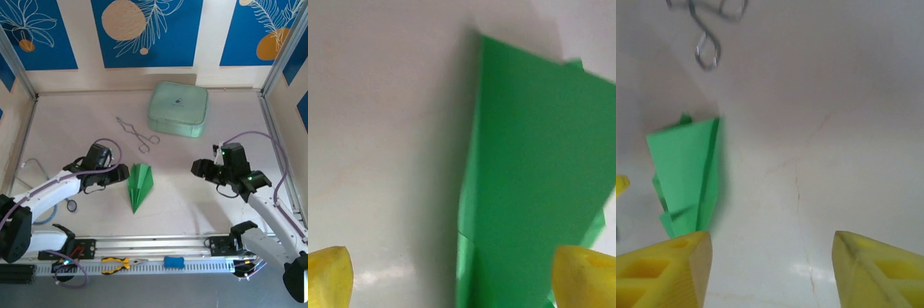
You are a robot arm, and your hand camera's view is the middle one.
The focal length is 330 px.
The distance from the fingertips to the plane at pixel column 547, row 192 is 6.6 cm.
